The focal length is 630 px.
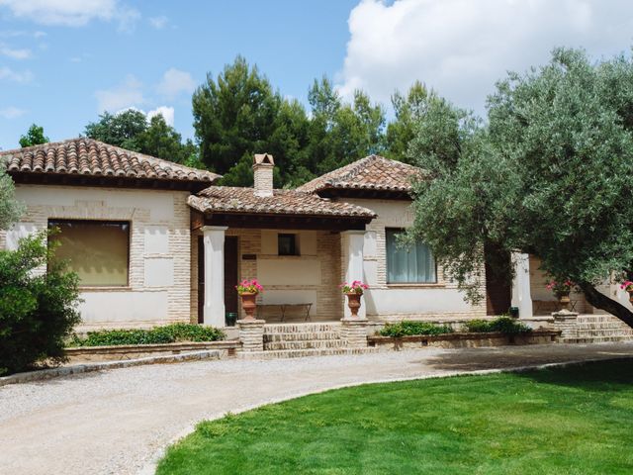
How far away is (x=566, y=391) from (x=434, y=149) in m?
5.16

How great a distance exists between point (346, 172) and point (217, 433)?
12.9 m

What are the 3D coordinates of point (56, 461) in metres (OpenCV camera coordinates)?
(-2.38, 2.05, 5.73)

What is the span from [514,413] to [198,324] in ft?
32.9

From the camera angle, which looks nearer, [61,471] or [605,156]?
[61,471]

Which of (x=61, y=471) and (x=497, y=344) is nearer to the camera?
(x=61, y=471)

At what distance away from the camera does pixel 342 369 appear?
476 inches

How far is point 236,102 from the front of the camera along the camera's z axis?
102 ft

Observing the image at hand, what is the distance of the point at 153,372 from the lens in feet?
38.4

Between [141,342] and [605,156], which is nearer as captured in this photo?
[605,156]

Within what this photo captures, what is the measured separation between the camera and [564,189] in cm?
923

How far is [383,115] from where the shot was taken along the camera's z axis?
40.7 meters

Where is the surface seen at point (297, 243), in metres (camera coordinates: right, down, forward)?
(-0.58, 0.19, 18.70)

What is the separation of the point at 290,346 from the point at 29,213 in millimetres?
6926

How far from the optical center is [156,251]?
51.7 feet

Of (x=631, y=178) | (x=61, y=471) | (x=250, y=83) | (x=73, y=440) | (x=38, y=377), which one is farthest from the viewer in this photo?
(x=250, y=83)

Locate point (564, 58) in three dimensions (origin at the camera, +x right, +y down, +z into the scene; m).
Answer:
(4.29, -3.09, 10.84)

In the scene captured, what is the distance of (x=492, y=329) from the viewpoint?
55.4 feet

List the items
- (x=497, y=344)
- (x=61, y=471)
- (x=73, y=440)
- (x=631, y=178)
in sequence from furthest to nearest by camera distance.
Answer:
1. (x=497, y=344)
2. (x=631, y=178)
3. (x=73, y=440)
4. (x=61, y=471)

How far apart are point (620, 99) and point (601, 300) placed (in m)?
3.48

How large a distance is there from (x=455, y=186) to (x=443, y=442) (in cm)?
572

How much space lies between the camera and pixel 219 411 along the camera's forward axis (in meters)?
8.05

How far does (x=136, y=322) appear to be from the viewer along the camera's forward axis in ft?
50.5
